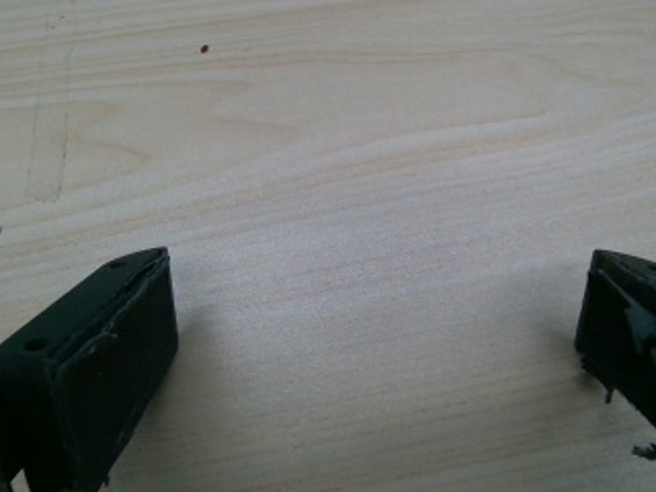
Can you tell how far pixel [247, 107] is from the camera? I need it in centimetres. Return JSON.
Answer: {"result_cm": 17.4}
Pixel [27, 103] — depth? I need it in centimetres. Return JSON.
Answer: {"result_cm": 17.9}
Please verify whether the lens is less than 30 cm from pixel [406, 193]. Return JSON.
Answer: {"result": true}
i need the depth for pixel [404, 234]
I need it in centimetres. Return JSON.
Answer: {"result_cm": 14.5}
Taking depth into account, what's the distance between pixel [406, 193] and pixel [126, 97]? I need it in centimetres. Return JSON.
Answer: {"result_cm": 11.8}
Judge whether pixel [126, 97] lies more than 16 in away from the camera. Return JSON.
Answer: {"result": false}
